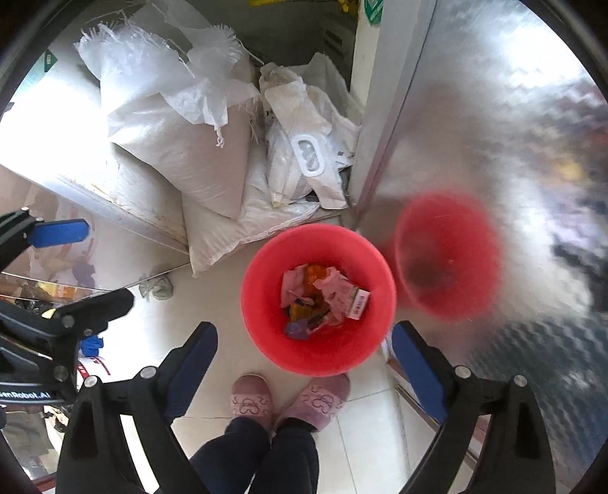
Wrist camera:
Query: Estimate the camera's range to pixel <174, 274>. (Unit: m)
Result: 0.590 metres
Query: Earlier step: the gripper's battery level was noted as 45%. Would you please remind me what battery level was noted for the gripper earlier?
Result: The gripper's battery level was noted as 45%.
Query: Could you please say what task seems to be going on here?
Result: It looks like small items are being collected in, or picked out of, a round container on the floor using a gripper.
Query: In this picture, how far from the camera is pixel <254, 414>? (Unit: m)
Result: 0.464 metres
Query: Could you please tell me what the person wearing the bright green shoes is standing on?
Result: The shoes are actually pink, not bright green, and the person is standing on a tiled floor.
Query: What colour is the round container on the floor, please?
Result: Red
